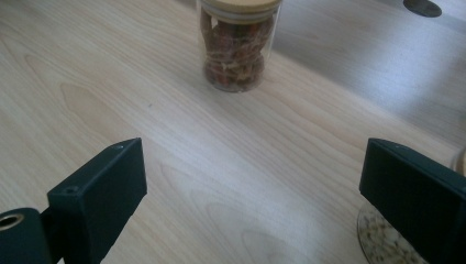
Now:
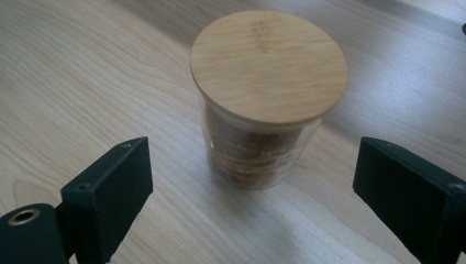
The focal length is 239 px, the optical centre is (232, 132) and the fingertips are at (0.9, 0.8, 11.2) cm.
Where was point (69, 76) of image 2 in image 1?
[96, 22]
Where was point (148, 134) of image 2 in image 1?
[158, 59]
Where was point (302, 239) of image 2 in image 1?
[267, 121]
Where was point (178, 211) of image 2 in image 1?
[180, 103]
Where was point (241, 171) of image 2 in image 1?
[224, 66]
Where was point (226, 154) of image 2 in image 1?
[214, 49]
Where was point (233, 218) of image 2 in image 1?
[220, 109]
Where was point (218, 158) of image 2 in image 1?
[209, 59]
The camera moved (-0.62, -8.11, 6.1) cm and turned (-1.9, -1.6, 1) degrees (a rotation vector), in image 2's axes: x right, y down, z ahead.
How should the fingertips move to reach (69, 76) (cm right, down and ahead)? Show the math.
In image 1: (96, 22)
Lens distortion: small
Corrected for the turn = (96, 22) rotated by (1.9, 1.6, -1) degrees = (101, 16)
Disparity in y = 16 - 76 = -60 px
Pixels from centre = 16 - 132 = -116 px
Depth = (focal length × move down - pixels from centre × move ahead) / disparity = (239 × (-8.11) - (-116) × 6.1) / (-60) = (-1938.29 - (-707.6)) / (-60) = -1230.69 / (-60) = 20.5 cm
Right of the camera = (x - centre x) × depth / focal length = (69 - 232) × 20.5 / 239 = -14.0 cm
Down from the camera = (y - centre y) × depth / focal length = (76 - 132) × 20.5 / 239 = -4.8 cm
From the fingertips = (right, down, depth) - fingertips = (-14.0, -4.8, 20.5) - (0.9, 0.8, 11.2) = (-14.9, -5.6, 9.3) cm
If I closed now, would that point be between the fingertips? no
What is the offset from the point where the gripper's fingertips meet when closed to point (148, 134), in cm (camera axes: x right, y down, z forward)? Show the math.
In image 1: (158, 59)
Lens distortion: small
Corrected for the turn = (158, 59) rotated by (1.9, 1.6, -1) degrees = (163, 52)
Disparity in y = 52 - 134 = -82 px
Pixels from centre = 52 - 132 = -80 px
Depth = (focal length × move down - pixels from centre × move ahead) / disparity = (239 × (-8.11) - (-80) × 6.1) / (-82) = (-1938.29 - (-488)) / (-82) = -1450.29 / (-82) = 17.7 cm
Right of the camera = (x - centre x) × depth / focal length = (148 - 232) × 17.7 / 239 = -6.2 cm
Down from the camera = (y - centre y) × depth / focal length = (134 - 132) × 17.7 / 239 = 0.1 cm
From the fingertips = (right, down, depth) - fingertips = (-6.2, 0.1, 17.7) - (0.9, 0.8, 11.2) = (-7.1, -0.7, 6.5) cm
If I closed now, would that point be between the fingertips? no
